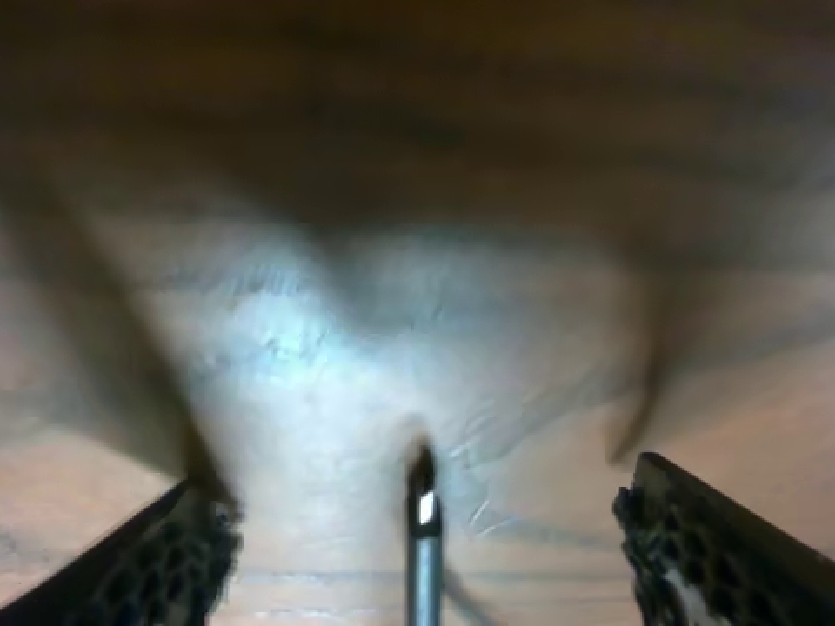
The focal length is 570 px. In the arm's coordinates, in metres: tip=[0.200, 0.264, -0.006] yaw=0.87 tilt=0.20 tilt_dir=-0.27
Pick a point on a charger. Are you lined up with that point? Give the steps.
Charger: at (423, 529)
Going straight down, the gripper lands at: (400, 476)
Gap right in the image ≈ 0.005 m
Gap up in the image ≈ -0.013 m
Image right, in the arm's axes = (cos(yaw), sin(yaw)) = (cos(0.87), sin(0.87)) = (0.645, 0.764)
Image up, in the arm's axes = (-sin(yaw), cos(yaw)) = (-0.764, 0.645)
Move = gap right × image right + gap up × image up = 0.005 × (0.645, 0.764) + (-0.013) × (-0.764, 0.645) = (0.013, -0.005) m
Goal = tip + move = (0.200, 0.264) + (0.013, -0.005) = (0.213, 0.259) m
Distance to move = √(0.013² + (-0.005)²) = 0.014 m
Lined up (within 0.02 m)? 0.014 < 0.02, so yes
